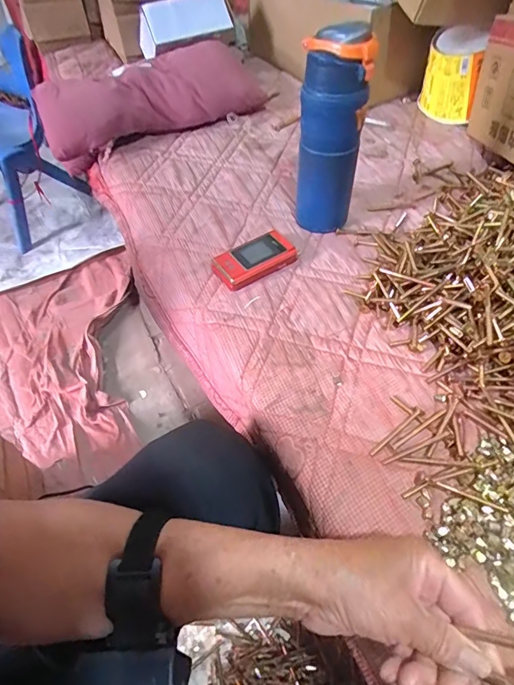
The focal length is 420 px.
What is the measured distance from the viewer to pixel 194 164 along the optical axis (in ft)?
2.263

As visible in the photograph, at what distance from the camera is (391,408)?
42.0 centimetres

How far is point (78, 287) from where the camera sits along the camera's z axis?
3.851 ft

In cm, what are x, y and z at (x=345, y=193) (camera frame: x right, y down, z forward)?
(11.6, -19.6, 55.7)

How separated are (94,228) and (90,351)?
0.455m

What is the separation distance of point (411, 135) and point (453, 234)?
309 mm

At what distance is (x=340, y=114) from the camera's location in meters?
0.476

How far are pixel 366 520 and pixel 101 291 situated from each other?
3.242 feet

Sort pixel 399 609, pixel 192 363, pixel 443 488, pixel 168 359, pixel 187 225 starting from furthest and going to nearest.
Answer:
pixel 168 359, pixel 187 225, pixel 192 363, pixel 443 488, pixel 399 609

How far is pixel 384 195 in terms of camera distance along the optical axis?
0.642 m

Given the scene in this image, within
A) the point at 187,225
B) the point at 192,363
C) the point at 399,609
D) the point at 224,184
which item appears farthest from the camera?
the point at 224,184

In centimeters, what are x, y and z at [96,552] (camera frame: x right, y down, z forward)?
(-10.9, 14.3, 28.8)

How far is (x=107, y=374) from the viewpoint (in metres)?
1.018

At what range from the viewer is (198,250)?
0.574 m

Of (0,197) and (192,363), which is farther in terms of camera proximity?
(0,197)

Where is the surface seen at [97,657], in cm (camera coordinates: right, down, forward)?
(-10.4, 20.6, 27.7)

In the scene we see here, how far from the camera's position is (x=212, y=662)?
2.259ft

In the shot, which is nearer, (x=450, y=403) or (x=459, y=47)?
(x=450, y=403)

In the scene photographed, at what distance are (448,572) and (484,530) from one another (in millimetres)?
84

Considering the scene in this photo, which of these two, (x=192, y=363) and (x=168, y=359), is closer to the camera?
(x=192, y=363)

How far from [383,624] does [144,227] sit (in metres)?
0.549

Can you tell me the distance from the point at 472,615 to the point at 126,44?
1.191 metres

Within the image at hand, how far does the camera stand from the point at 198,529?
0.301m
